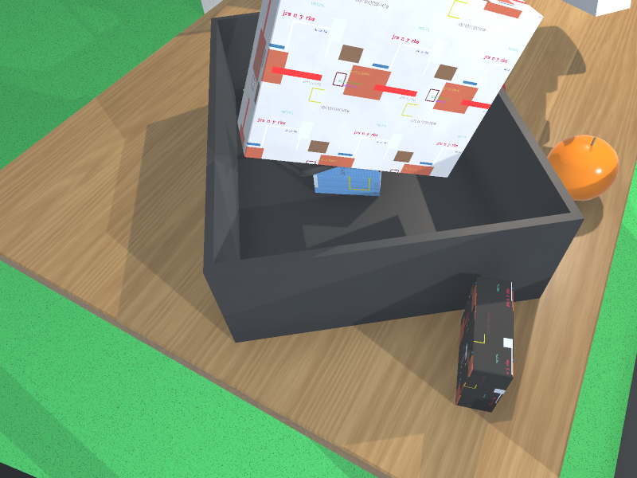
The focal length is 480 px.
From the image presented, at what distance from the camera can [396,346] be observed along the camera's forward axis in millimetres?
448

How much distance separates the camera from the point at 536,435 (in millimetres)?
392

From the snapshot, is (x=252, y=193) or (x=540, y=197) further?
(x=252, y=193)

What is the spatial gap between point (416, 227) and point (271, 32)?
0.27m

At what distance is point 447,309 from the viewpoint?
0.46 meters

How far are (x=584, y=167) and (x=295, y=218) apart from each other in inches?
12.18

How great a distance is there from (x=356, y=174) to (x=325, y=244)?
0.09 metres

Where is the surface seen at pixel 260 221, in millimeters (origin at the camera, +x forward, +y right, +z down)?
(552, -67, -21)

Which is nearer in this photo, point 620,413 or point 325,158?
point 325,158

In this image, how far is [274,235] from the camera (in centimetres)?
53.7

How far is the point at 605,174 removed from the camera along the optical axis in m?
0.49

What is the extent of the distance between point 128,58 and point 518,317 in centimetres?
235.5

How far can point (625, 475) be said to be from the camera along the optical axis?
101.3cm

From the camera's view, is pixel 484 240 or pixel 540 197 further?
pixel 540 197

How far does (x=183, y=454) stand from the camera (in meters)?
1.16

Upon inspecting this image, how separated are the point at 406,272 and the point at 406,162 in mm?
115

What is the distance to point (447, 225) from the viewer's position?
0.53 metres

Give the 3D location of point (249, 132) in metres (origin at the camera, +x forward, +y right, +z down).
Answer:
(0.394, -0.057, -0.087)

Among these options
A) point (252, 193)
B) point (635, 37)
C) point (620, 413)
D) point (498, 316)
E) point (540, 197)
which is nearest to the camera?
point (498, 316)

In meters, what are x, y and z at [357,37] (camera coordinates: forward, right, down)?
(0.354, 0.029, -0.149)

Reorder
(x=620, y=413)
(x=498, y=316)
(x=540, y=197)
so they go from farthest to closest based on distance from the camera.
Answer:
(x=620, y=413) → (x=540, y=197) → (x=498, y=316)

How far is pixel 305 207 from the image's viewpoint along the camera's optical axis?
0.56 m

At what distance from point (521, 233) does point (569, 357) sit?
137mm
